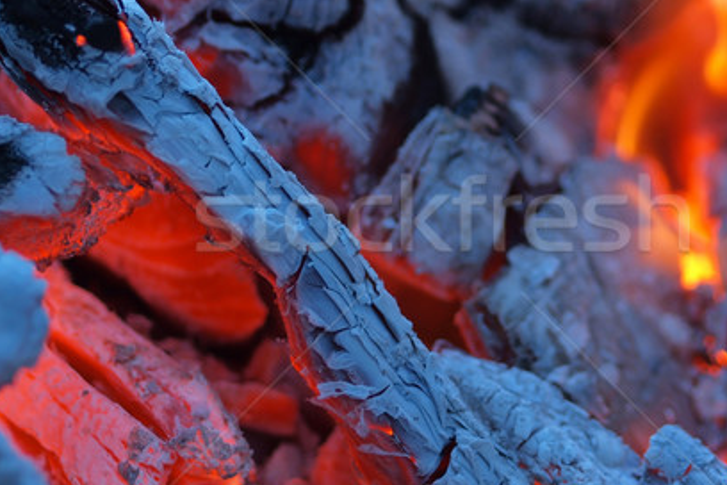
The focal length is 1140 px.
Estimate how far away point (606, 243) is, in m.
0.389
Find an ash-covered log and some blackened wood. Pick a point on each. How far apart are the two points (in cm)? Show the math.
Ash-covered log: at (597, 302), depth ≈ 37.1 cm
Blackened wood: at (209, 166), depth ≈ 28.4 cm
Difference in the image plane ≈ 11.6 cm
Depth difference = 37.1 - 28.4 = 8.7 cm
Straight-line distance = sqrt(difference in the image plane^2 + depth difference^2) = sqrt(11.6^2 + 8.7^2) = 14.5 cm
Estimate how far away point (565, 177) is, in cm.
40.0
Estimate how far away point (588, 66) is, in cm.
43.4
